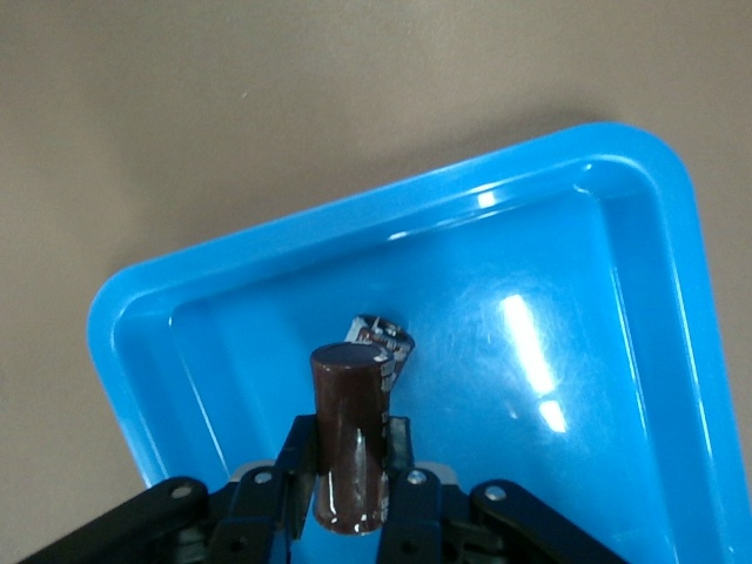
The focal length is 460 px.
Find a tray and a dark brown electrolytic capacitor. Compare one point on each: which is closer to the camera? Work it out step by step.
Tray: pixel (538, 264), depth ≈ 20.7 cm
Dark brown electrolytic capacitor: pixel (350, 370), depth ≈ 14.4 cm
Comparison: 14.4 < 20.7
Closer: dark brown electrolytic capacitor
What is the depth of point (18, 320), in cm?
23.9
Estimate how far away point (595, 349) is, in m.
0.213
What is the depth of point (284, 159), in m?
0.211
